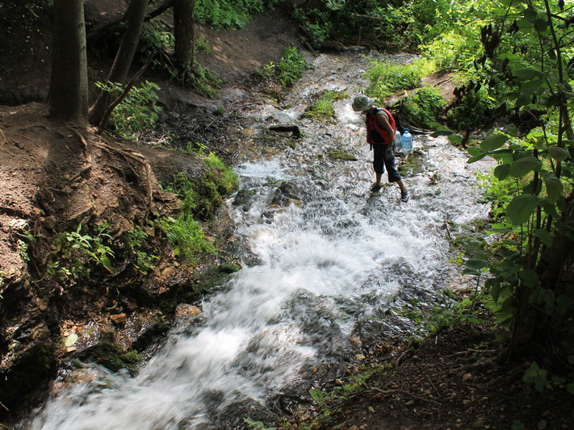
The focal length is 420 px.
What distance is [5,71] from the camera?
8019 millimetres

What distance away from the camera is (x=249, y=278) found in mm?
5917

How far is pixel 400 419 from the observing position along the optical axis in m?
3.08

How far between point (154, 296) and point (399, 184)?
15.5 ft

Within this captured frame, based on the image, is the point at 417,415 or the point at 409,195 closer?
the point at 417,415

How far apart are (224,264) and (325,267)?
1.50 meters

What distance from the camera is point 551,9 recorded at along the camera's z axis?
213 inches

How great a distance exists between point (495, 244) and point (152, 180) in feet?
15.7

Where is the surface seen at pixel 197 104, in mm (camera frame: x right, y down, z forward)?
(-2222, -2746, 10440)

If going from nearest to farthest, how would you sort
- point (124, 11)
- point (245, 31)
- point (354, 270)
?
point (354, 270), point (124, 11), point (245, 31)

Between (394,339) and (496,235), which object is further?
(496,235)

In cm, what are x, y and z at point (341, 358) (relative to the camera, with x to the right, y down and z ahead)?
(58, 152, 441)

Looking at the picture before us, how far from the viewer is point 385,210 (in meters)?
7.46

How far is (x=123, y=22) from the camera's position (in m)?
9.55

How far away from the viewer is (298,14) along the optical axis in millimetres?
16463

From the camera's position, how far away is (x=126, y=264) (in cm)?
532

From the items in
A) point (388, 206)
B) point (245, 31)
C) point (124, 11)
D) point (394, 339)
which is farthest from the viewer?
point (245, 31)

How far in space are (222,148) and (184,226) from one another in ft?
10.7

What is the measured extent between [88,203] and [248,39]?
1110 cm

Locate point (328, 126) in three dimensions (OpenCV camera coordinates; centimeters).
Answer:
(106, -223, 1049)

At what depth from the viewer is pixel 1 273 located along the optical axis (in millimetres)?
3911

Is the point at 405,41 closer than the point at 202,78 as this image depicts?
No

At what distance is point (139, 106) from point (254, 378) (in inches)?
229
